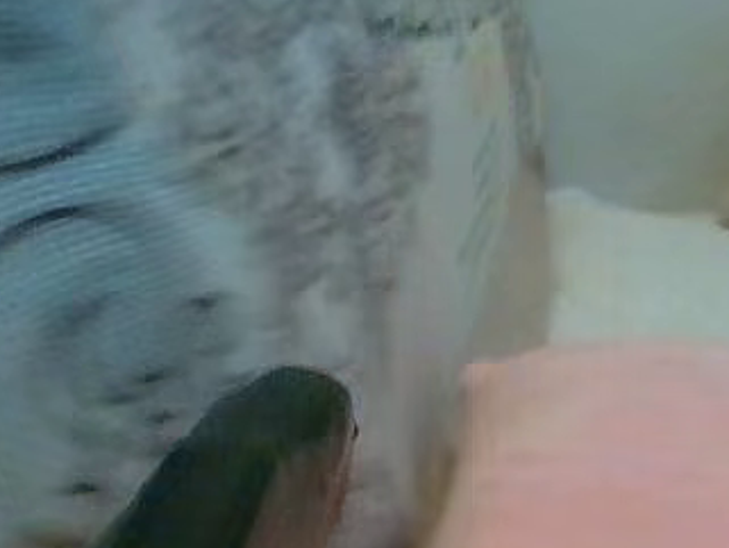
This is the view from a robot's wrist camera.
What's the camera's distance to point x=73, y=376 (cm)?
11.7 cm
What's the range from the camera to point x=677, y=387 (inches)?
12.5 in
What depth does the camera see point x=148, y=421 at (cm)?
12.5 cm
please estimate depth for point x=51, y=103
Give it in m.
0.118 m
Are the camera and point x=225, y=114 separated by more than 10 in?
no
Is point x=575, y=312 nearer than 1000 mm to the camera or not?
yes
